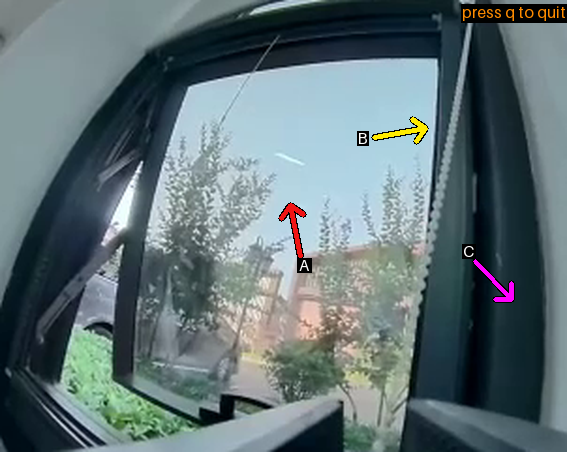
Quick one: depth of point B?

0.429 m.

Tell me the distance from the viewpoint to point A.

0.515 m.

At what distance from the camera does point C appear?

0.139 m.

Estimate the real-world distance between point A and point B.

0.270 m.

